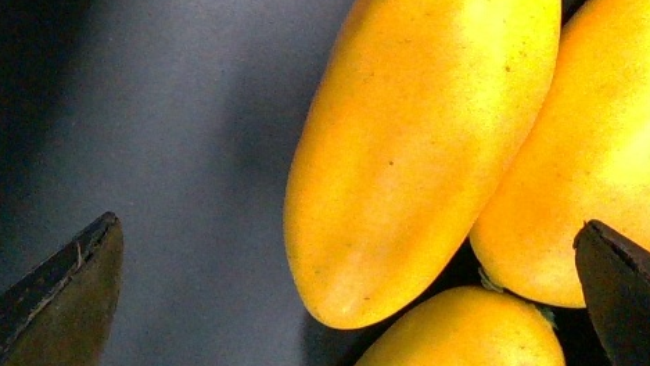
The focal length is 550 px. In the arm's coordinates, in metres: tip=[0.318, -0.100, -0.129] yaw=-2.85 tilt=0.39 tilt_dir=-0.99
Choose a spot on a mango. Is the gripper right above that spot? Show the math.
Mango: pixel (427, 108)
Going straight down, the gripper lands at: (351, 191)
Offset right in the picture ≈ 0.016 m
Offset up in the picture ≈ 0.021 m
Picture right, in the arm's axes = (cos(yaw), sin(yaw)) = (cos(-2.85), sin(-2.85)) = (-0.958, -0.287)
Picture up, in the arm's axes = (-sin(yaw), cos(yaw)) = (0.287, -0.958)
Move = offset right × picture right + offset up × picture up = 0.016 × (-0.958, -0.287) + 0.021 × (0.287, -0.958) = (-0.009, -0.025) m
New position = tip + move = (0.318, -0.100) + (-0.009, -0.025) = (0.309, -0.125) m
Distance to move = √((-0.009)² + (-0.025)²) = 0.027 m
Lined up (within 0.02 m)? 0.027 ≥ 0.02, so no
